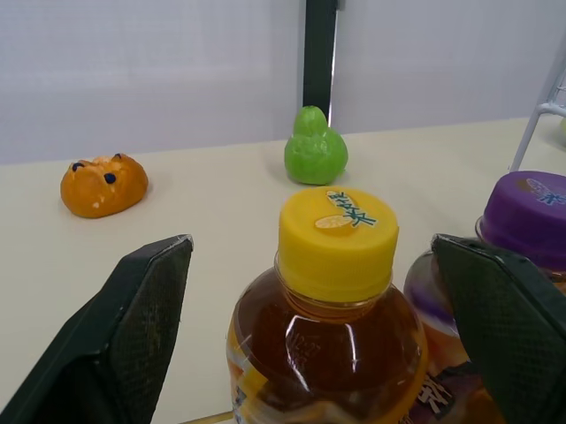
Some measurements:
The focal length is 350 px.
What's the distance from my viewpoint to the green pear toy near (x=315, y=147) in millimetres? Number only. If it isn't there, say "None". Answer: 389
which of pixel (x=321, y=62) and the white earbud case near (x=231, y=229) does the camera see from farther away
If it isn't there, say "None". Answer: None
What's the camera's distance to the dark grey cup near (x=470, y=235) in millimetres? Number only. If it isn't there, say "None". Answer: None
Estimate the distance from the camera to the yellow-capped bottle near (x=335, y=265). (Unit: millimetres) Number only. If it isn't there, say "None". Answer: 71
